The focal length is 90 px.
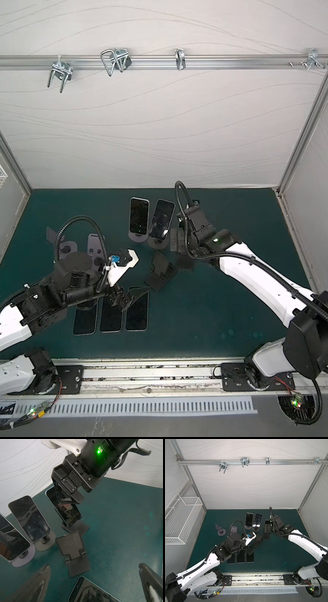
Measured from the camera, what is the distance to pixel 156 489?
46.6 cm

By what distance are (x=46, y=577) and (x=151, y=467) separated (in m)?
0.674

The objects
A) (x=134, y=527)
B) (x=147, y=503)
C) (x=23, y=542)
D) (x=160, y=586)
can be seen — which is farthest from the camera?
(x=147, y=503)

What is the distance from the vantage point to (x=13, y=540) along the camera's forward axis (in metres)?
0.319

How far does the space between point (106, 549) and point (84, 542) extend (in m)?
0.091

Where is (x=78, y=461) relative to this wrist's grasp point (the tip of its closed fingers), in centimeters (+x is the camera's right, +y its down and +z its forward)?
(-1.8, -14.7, 6.8)

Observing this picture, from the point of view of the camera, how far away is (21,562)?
0.373 metres

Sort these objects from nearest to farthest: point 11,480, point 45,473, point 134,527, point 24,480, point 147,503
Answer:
point 134,527, point 147,503, point 11,480, point 24,480, point 45,473

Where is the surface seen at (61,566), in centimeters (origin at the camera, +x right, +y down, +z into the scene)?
(-6.6, 14.8, 33.5)

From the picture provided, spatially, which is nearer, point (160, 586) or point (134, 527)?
point (160, 586)

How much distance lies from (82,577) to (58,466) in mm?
291

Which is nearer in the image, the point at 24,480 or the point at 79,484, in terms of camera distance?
the point at 79,484

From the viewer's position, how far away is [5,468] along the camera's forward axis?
0.481 m

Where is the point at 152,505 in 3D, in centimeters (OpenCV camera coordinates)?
(35.6, -7.0, 40.9)

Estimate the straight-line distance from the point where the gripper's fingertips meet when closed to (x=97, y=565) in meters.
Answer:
0.239

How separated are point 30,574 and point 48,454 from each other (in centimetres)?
63.6

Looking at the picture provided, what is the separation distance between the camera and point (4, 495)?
0.518 m

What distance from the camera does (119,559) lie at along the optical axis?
0.304 metres

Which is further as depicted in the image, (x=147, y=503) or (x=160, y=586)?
(x=147, y=503)

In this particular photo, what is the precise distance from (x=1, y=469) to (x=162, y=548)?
751 mm

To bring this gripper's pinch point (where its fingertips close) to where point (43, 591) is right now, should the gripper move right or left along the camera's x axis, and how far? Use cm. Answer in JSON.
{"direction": "left", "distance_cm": 4.6}

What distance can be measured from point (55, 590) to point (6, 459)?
22.24 inches

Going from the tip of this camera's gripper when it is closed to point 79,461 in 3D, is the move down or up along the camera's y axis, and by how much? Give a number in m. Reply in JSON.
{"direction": "up", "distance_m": 0.147}

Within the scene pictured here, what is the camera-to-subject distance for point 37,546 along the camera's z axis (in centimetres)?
39.9

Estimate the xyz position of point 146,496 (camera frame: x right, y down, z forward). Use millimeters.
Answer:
(357, -122, 451)

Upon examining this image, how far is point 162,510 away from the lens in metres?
0.381

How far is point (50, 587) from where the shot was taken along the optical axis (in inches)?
12.00
